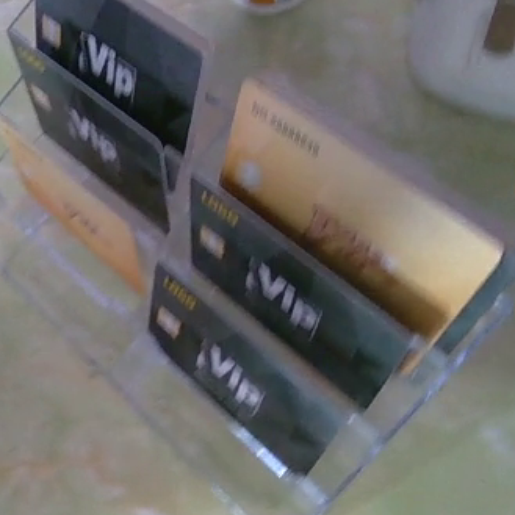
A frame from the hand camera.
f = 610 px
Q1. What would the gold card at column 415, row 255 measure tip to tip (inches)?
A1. approx. 3 inches

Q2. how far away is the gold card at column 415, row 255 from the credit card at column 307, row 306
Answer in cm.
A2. approx. 4 centimeters

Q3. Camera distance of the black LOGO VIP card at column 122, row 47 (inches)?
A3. approx. 8 inches

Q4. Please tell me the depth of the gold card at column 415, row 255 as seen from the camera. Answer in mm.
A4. approx. 161 millimeters

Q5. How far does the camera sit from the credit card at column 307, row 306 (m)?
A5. approx. 0.19 meters

